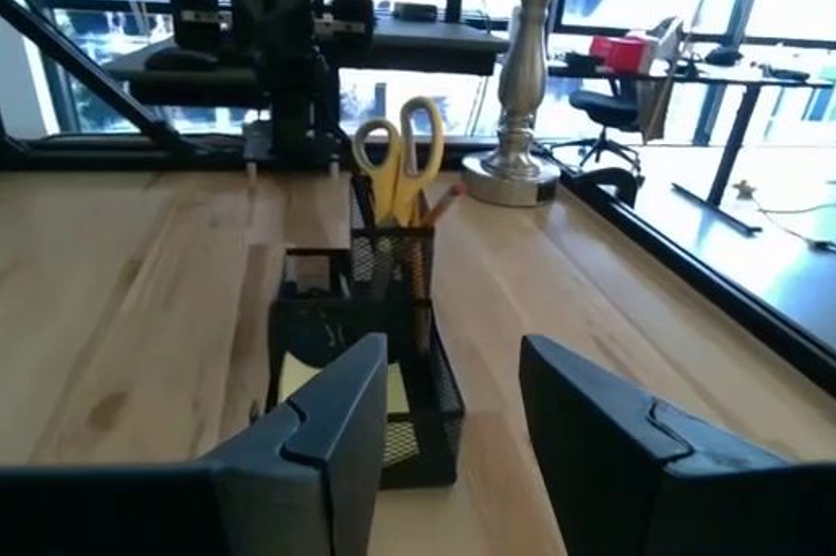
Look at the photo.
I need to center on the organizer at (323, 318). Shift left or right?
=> Going by the photo, left.
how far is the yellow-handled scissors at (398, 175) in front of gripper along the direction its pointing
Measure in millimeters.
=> The yellow-handled scissors at (398, 175): 284 mm.
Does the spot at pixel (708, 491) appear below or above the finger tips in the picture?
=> In the picture, the spot at pixel (708, 491) is below the finger tips.
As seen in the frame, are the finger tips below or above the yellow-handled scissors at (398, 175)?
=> The finger tips appear below the yellow-handled scissors at (398, 175) in the frame.
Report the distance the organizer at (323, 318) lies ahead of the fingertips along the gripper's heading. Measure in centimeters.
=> 20.6 cm forward.
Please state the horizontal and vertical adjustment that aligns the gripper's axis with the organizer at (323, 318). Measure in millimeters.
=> Go 67 mm left and 93 mm down.
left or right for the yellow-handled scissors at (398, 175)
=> Left, I think.
